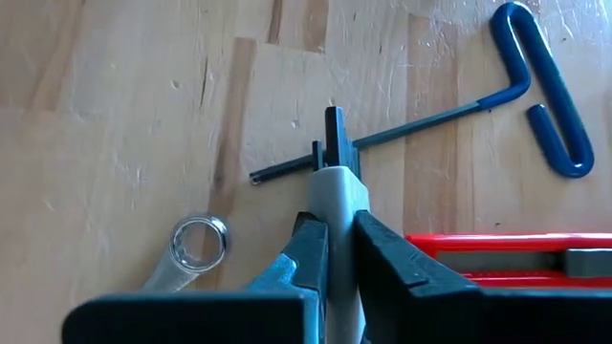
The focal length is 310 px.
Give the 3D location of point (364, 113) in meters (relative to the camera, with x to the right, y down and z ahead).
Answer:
(0.025, -0.029, 0.145)

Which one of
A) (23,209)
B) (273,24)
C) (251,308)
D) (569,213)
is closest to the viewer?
(251,308)

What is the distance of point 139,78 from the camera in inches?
4.93

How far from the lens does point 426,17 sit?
6.34 inches

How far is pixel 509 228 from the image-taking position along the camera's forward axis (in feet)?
0.502

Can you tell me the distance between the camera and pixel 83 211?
114 mm

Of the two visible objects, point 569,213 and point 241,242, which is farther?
point 569,213

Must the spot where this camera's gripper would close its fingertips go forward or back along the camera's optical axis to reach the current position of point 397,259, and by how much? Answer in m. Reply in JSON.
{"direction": "back", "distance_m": 0.039}

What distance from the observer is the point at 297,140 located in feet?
0.446

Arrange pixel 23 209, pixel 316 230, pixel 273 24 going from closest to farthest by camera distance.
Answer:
pixel 316 230, pixel 23 209, pixel 273 24

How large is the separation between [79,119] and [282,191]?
0.083 meters

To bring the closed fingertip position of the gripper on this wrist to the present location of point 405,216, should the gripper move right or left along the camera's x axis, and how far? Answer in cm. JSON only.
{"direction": "right", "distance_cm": 3.3}

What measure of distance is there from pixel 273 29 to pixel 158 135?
0.229ft

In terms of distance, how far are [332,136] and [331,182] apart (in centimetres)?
2.1

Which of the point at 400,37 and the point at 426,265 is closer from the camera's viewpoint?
the point at 426,265

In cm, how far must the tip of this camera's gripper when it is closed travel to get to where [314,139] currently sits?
4.5

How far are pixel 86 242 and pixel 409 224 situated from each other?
0.430 ft

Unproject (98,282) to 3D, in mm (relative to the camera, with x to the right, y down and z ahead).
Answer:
(-77, 39, 111)

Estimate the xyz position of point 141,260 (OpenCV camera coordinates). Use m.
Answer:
(-0.064, 0.032, 0.115)

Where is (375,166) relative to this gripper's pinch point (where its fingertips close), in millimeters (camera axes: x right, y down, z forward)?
(19, -22, 33)

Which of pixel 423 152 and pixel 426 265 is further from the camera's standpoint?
pixel 423 152

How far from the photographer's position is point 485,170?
0.155m

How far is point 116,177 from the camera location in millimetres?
118

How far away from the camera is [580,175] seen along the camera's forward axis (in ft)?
0.540

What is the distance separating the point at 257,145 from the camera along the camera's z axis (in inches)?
5.18

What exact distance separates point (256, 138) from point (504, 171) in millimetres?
126

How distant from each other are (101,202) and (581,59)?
0.261 m
